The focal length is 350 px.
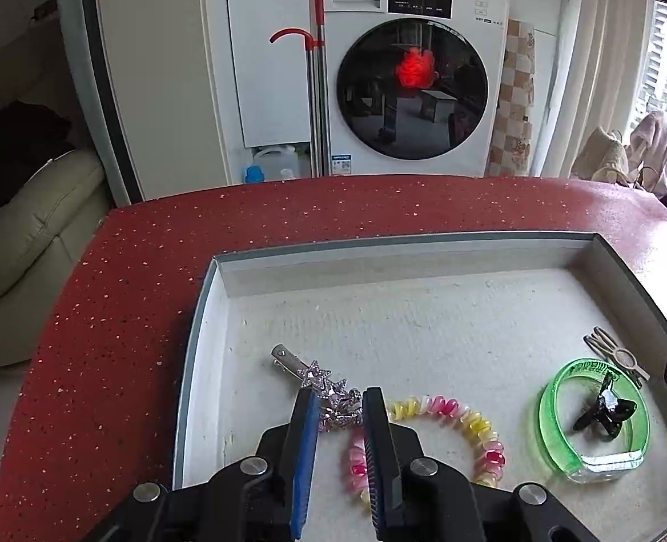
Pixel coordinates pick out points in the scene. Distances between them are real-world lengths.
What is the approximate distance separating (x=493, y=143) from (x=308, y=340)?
128.0 cm

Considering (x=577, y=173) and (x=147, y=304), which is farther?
(x=577, y=173)

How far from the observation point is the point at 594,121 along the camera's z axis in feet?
2.68

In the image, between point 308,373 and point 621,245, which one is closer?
point 308,373

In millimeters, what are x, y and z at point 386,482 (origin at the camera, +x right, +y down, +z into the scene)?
(12, 48, 69)

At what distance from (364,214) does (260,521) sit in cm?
27.1

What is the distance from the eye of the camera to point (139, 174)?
82.3cm

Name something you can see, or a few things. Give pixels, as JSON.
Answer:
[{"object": "star hairpin", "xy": [321, 384]}, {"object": "beaded bracelet", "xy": [475, 426]}]

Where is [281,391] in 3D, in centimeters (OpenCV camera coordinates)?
(-2.8, 6.3, 17.6)

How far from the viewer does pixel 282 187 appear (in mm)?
347

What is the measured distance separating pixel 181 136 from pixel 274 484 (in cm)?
87.8

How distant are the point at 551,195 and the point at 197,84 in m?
0.74

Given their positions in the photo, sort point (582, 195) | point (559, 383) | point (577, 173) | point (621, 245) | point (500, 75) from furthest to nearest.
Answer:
point (500, 75)
point (577, 173)
point (582, 195)
point (621, 245)
point (559, 383)

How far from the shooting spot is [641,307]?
0.587 ft

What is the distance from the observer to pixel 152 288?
9.73 inches

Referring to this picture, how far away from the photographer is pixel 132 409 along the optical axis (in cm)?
17.0

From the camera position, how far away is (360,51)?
0.91 m

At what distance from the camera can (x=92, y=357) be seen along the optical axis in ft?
0.65
